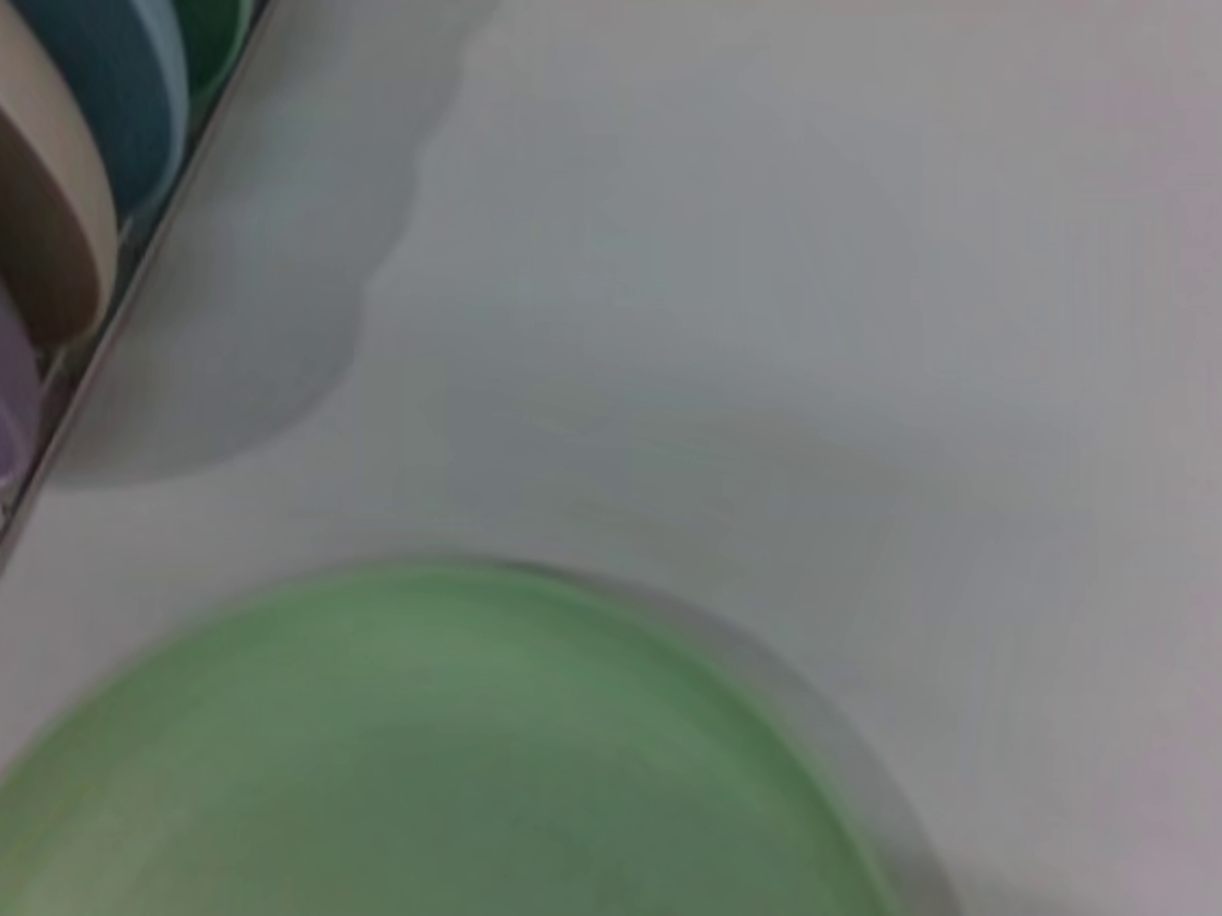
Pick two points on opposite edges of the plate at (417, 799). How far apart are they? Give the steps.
True size ≈ 16.8 cm
Edge pixels: (5, 774), (812, 774)
Size in pixels = 812 − 5 = 807 px
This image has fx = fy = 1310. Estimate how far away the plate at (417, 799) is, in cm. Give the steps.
Depth = focal length × true size ÷ size in pixels = 1310 × 16.8 ÷ 807 = 27.3 cm
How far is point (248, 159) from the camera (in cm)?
33.7
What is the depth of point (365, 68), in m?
0.341
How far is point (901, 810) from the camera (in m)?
0.258
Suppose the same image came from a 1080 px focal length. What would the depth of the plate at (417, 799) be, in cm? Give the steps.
Depth = focal length × true size ÷ size in pixels = 1080 × 16.8 ÷ 807 = 22.5 cm
